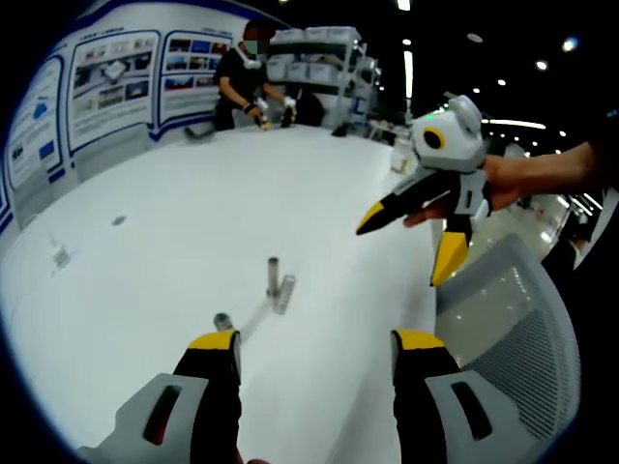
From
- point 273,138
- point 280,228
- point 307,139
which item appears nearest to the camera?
point 280,228

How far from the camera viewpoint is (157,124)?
139.8 centimetres

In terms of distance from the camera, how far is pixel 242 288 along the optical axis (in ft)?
0.79

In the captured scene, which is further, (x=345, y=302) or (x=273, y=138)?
(x=273, y=138)

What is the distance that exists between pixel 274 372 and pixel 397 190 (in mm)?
246

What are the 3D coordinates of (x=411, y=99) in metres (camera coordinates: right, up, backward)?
(2.893, 4.029, -4.500)

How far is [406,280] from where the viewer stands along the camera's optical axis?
0.29 meters

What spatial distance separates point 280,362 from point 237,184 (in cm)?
42.1

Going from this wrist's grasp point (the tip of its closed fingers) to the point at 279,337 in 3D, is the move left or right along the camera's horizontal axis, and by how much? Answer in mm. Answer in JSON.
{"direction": "left", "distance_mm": 39}

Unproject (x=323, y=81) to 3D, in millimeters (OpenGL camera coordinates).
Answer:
(119, 1682, -1764)

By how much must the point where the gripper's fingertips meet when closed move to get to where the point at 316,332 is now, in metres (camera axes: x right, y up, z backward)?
(0.001, -0.047, -0.096)

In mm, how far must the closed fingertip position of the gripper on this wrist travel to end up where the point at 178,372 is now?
83

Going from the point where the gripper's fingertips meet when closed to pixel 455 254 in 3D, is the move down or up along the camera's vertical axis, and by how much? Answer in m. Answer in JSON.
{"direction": "up", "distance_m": 0.045}

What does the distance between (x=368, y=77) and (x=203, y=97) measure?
242.8 centimetres

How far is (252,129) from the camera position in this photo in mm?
1205

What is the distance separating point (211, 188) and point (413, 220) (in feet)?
1.43

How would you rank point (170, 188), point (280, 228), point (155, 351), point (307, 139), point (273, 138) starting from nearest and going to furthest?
1. point (155, 351)
2. point (280, 228)
3. point (170, 188)
4. point (273, 138)
5. point (307, 139)

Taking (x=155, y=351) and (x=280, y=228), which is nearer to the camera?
(x=155, y=351)

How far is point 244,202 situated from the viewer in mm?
409

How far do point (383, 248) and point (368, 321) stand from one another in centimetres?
15.7

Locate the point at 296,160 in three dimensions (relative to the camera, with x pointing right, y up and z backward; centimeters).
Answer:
(-5.7, 26.6, -68.7)

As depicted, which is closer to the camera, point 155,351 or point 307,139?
point 155,351

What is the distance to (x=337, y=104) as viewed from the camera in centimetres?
189.4

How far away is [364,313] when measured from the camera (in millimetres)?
239

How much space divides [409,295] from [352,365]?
0.14m

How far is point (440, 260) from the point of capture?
134mm

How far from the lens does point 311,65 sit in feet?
5.89
